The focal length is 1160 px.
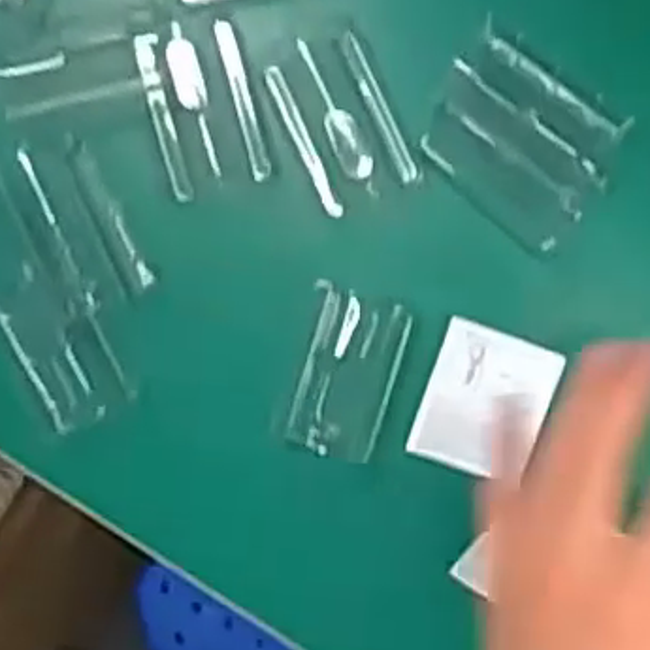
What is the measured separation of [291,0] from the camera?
1.631ft

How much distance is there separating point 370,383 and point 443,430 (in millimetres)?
38

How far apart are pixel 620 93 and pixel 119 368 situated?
24.9cm

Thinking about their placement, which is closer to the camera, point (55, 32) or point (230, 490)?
point (55, 32)

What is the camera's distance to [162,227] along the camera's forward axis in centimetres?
50.3

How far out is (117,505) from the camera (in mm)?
535

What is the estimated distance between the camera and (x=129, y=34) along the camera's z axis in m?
0.49

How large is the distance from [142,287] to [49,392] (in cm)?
6.1

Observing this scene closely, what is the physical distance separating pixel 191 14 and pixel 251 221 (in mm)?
89

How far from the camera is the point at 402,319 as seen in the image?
1.599 feet

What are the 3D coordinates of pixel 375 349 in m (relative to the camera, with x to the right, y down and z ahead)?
(0.022, 0.010, 0.492)

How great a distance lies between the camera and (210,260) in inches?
19.99

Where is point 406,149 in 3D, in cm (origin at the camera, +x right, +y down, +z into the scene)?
(3.5, -7.5, 49.5)

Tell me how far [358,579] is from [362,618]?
21 millimetres

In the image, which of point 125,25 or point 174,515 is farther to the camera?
point 174,515

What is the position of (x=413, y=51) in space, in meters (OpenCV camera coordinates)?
(0.038, -0.116, 0.494)

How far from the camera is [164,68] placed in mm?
494

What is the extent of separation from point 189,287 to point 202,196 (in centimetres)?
4.0

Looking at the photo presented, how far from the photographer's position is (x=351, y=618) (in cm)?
57.2

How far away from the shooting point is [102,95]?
1.623ft

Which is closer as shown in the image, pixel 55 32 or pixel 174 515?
pixel 55 32
